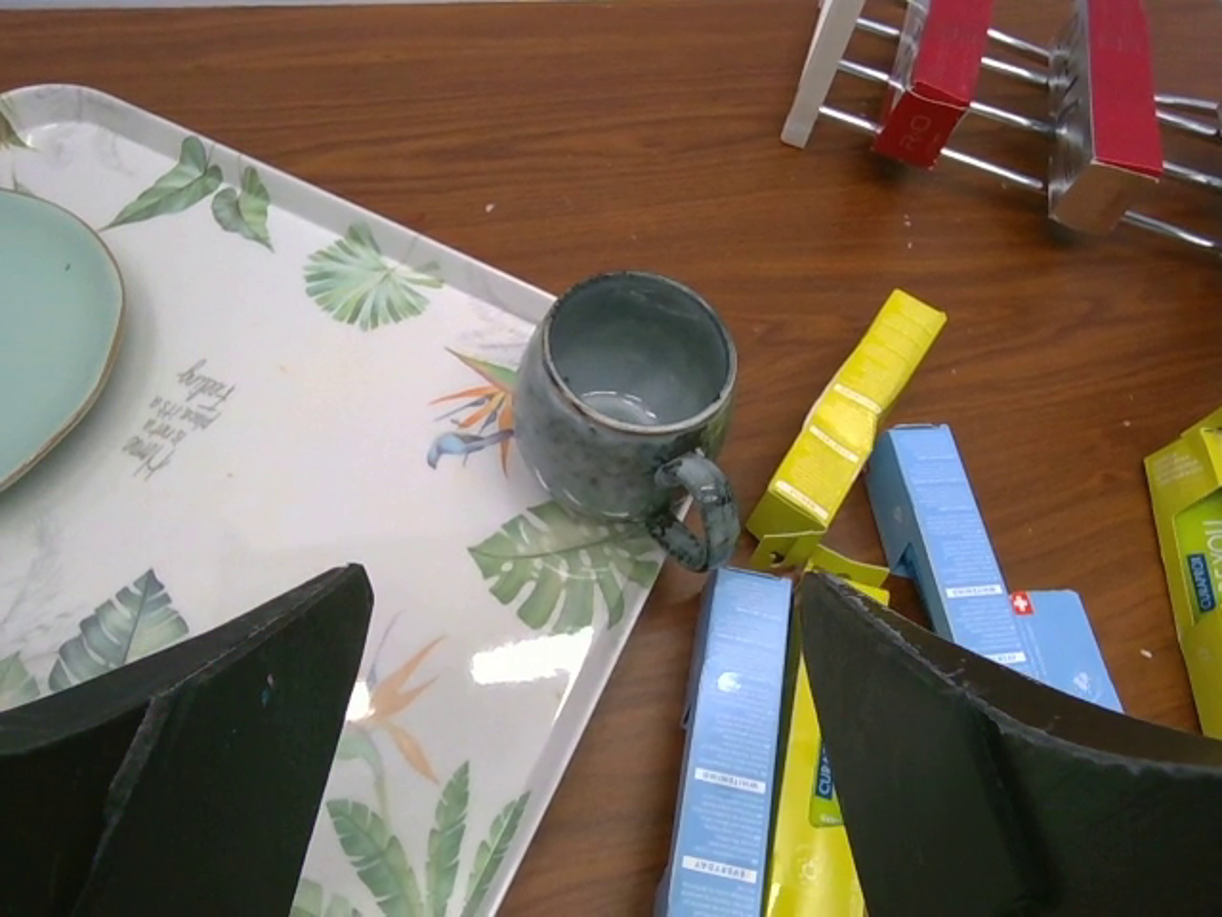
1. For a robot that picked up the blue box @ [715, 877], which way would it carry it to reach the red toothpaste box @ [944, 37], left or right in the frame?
Right.
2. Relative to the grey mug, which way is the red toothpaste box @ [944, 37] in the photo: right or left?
Right.
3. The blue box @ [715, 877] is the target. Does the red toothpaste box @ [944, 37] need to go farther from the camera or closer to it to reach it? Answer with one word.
Closer.
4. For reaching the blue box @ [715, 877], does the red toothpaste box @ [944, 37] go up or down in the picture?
Down.
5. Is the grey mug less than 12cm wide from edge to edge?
Yep.
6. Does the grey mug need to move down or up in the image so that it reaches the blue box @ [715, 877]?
Down.
